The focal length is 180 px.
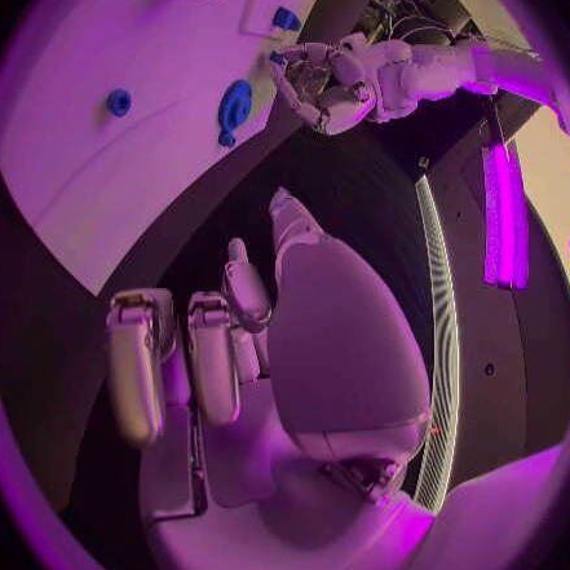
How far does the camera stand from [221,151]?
240 millimetres

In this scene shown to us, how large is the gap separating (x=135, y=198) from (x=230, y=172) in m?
0.242

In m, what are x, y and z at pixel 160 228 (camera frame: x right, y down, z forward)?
(-0.180, -0.064, 0.210)

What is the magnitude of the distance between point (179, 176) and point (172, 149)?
0.134ft

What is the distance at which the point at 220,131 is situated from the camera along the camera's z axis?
0.199 m

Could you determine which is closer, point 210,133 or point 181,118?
point 181,118

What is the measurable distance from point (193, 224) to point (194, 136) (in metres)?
0.165

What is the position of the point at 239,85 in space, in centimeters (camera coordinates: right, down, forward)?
(-5.8, -19.9, 15.8)

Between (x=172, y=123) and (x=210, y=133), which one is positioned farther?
(x=210, y=133)

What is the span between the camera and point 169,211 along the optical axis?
0.209 meters

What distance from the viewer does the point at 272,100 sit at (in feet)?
0.888

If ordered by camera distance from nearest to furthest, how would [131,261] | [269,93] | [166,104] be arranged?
[166,104]
[131,261]
[269,93]

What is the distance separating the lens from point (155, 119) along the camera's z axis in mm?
98

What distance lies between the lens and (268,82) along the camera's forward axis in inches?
8.37

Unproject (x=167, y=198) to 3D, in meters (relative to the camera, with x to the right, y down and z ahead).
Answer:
(-0.149, -0.086, 0.179)

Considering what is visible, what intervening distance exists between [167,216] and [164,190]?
5.2 cm

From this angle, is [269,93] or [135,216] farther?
[269,93]

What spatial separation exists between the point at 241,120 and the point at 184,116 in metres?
0.097

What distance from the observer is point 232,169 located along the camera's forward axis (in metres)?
0.328

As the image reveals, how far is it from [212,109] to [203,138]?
3.4 centimetres

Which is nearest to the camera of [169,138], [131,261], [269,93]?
[169,138]

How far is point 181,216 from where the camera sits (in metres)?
0.249

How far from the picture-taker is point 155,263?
0.237m
